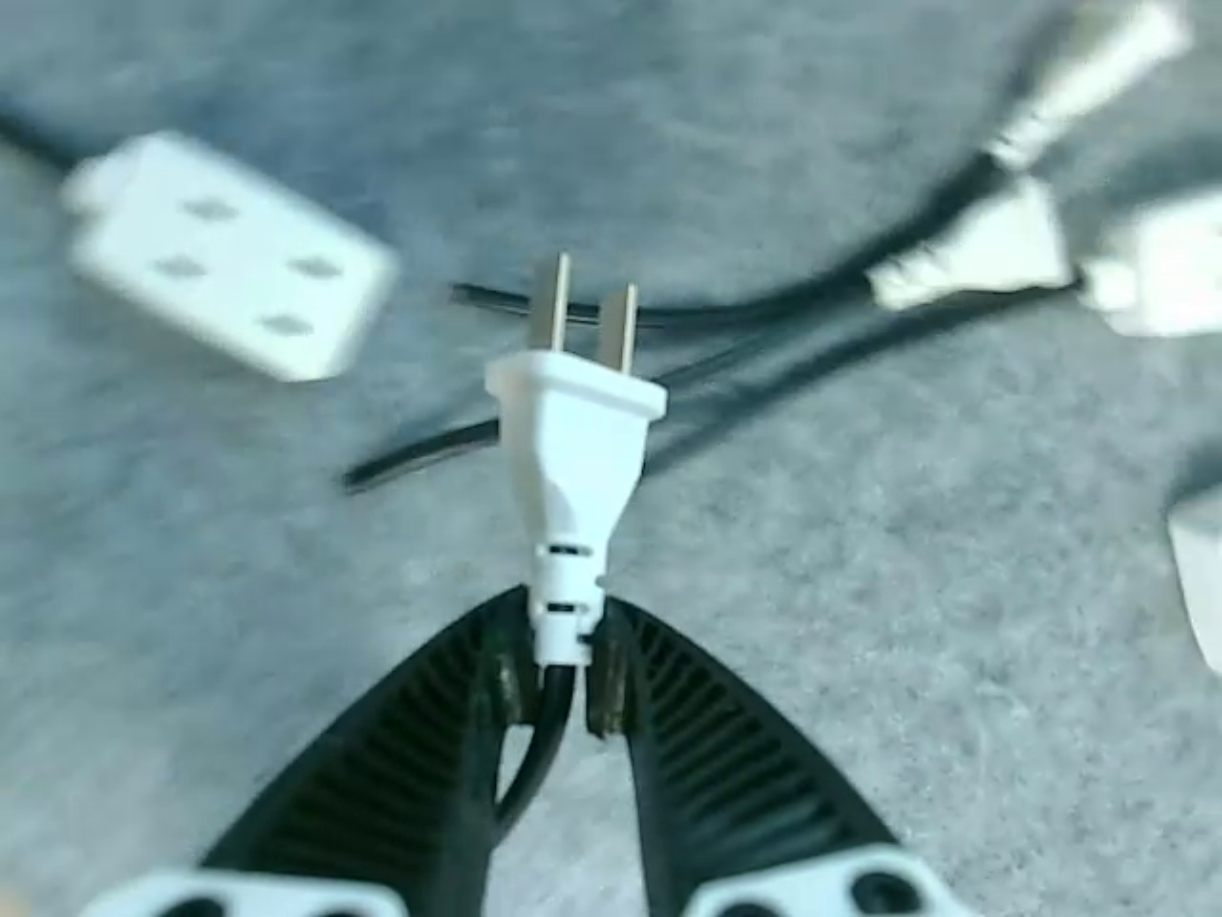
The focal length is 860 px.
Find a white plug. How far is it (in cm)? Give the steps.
Pixel: (1152, 277)
Edge pixels: (1152, 203), (1152, 335)
Apparent size = 335 − 203 = 132 px
Real size ≈ 3.0 cm
Depth = focal length × real size / apparent size = 860 × 3.0 / 132 = 19.5 cm
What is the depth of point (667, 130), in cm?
19.0
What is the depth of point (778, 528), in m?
0.209
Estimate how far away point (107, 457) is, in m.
0.186
